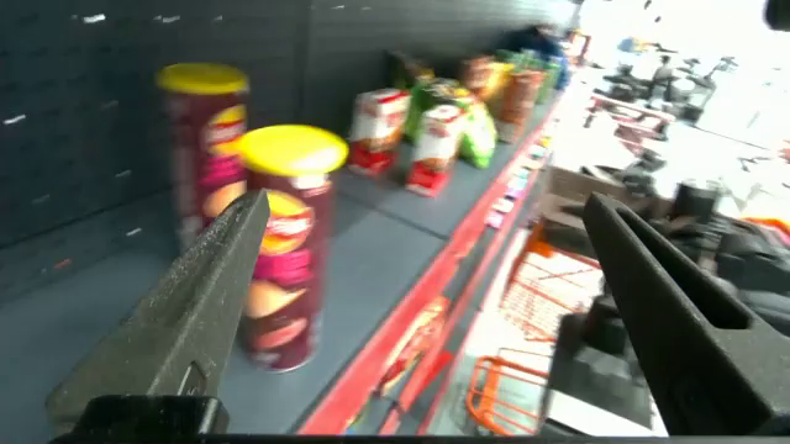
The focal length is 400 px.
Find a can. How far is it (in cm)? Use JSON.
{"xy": [291, 153], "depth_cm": 29.1}
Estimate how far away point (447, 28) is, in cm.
110.5
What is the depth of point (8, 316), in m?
0.364
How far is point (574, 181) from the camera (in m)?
1.113
